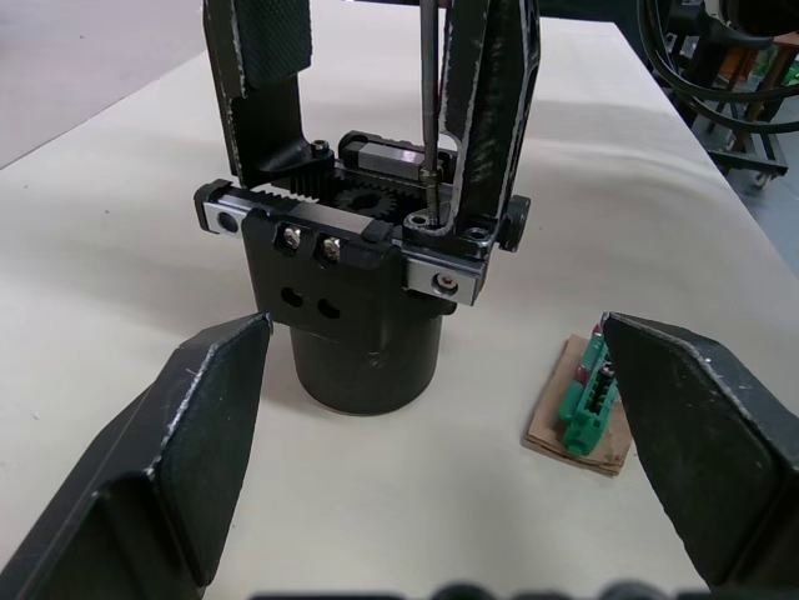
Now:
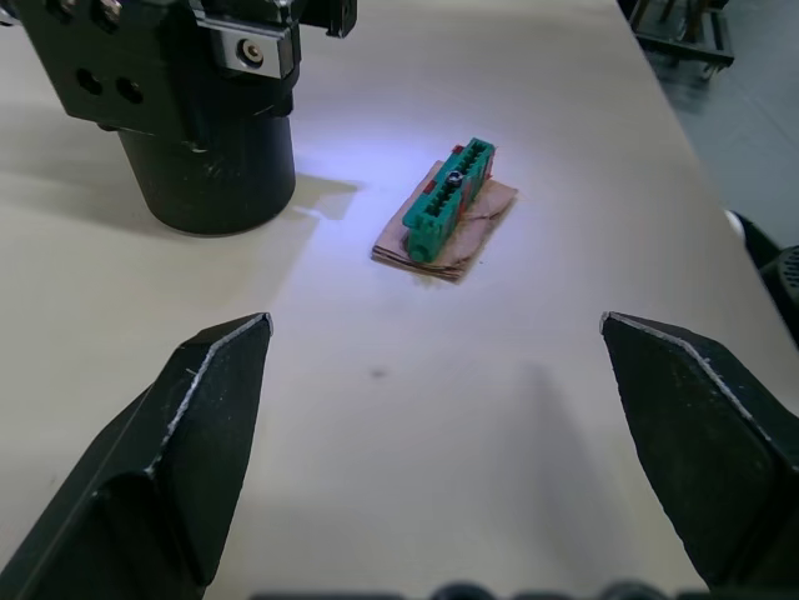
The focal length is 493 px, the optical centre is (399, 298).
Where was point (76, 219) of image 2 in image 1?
hidden
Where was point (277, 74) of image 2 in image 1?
[469, 300]
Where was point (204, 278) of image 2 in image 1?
[356, 462]
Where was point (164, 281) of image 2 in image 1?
[318, 465]
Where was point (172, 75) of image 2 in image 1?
[375, 302]
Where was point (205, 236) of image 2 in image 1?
[353, 414]
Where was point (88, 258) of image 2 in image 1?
hidden
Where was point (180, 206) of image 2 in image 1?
[337, 390]
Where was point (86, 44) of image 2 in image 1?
[300, 273]
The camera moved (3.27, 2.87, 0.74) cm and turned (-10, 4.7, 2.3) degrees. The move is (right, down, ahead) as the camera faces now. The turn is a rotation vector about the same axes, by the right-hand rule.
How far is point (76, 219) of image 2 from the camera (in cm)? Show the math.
Match in image 1: hidden, so can't triangulate
Depth ≈ 15.0 cm
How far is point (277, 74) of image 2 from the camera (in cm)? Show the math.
Match in image 1: (469, 300)
Lens distortion: small
With the camera's turn undone = (469, 300) rotated by (10, -4.7, -2.3) degrees = (427, 211)
Disparity in x = 427 − 277 = 150 px
Pixels from centre = 427 − 399 = 28 px
Depth = (focal length × move right − pixels from centre × move ahead) / disparity = (493 × 3.27 − 28 × 0.74) / 150 = (1612.11 − 20.72) / 150 = 1591.39 / 150 = 10.6 cm
